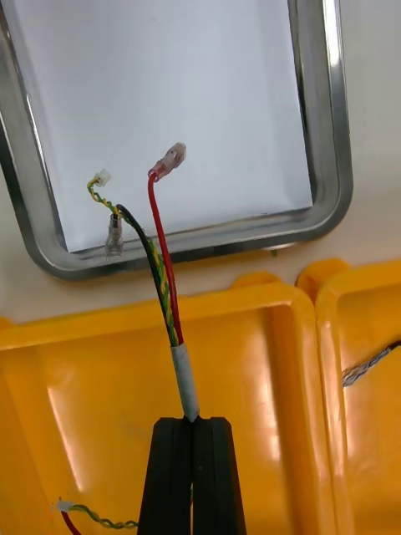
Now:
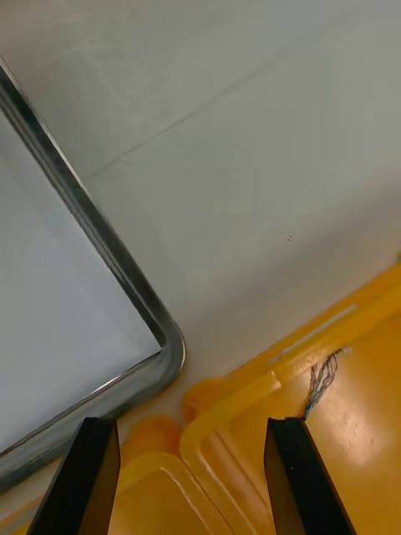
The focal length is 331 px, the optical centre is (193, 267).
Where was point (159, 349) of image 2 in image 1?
[310, 205]
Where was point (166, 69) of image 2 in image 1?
out of view
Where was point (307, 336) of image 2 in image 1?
out of view
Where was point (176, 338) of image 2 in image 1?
[346, 195]
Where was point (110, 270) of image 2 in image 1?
[300, 102]
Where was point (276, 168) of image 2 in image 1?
out of view
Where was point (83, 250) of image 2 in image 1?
[284, 68]
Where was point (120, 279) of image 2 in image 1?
[307, 116]
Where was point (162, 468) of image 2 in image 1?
[293, 306]
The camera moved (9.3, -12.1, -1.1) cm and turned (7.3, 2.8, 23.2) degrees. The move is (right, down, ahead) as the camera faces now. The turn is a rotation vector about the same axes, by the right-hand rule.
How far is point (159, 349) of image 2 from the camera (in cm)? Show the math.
Same point in image 1: (310, 205)
Lens distortion: small
Without the rotation = (310, 205) rotated by (-7.3, -2.8, -23.2) degrees = (266, 211)
Parallax in y = 211 - 349 = -138 px
Pixels from centre = 211 - 267 = -56 px
Depth = (focal length * move down - pixels from centre * move ahead) / parallax = (331 * (-12.1) - (-56) * (-1.1)) / (-138) = (-4005.1 - 61.6) / (-138) = -4066.7 / (-138) = 29.5 cm
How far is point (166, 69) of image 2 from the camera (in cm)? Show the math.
Same point in image 1: out of view, so can't triangulate
Estimated depth: about 28.0 cm
